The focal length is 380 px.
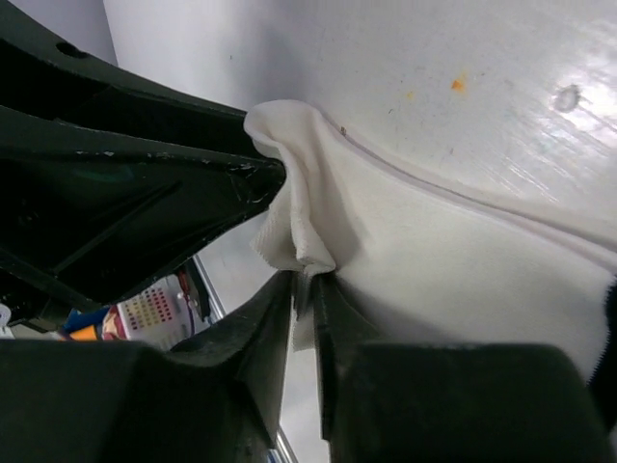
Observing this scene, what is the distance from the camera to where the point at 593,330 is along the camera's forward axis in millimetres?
67

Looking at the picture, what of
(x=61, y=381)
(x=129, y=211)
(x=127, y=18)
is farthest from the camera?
(x=127, y=18)

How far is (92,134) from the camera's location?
0.104 m

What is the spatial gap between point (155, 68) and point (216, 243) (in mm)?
156

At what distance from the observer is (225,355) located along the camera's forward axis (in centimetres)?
6.6

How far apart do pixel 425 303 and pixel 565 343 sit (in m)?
0.037

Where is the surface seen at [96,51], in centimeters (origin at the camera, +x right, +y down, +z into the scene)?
(-31.5, -25.5, 53.7)

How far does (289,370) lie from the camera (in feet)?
0.794

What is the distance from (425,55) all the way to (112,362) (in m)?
0.079

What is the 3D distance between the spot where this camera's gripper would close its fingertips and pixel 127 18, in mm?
356

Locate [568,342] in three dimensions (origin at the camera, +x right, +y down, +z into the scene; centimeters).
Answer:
(4.8, 2.2, 7.2)

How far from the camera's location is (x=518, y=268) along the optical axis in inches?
3.02

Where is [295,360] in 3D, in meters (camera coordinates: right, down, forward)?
(-0.012, 0.077, 0.224)

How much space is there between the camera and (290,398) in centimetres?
26.0

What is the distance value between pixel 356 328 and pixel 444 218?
0.109ft

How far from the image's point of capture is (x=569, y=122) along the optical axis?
0.197ft

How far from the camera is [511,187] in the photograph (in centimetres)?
7.3

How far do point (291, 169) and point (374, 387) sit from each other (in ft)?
0.299

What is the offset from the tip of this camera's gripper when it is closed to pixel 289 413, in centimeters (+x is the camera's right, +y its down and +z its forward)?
(-1.4, 11.6, 12.6)

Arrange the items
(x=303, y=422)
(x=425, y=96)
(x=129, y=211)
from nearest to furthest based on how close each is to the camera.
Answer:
(x=425, y=96) → (x=129, y=211) → (x=303, y=422)

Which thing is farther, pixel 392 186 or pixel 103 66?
pixel 103 66

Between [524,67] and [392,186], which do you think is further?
[392,186]

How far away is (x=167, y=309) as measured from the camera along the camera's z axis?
0.685m

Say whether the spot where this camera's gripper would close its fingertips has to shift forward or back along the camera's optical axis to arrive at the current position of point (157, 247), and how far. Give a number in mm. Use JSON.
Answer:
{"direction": "back", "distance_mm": 18}

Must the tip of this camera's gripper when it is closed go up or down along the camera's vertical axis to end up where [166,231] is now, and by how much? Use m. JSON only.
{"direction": "up", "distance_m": 0.018}

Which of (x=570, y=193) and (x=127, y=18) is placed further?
(x=127, y=18)

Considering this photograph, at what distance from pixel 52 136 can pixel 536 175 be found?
0.378ft
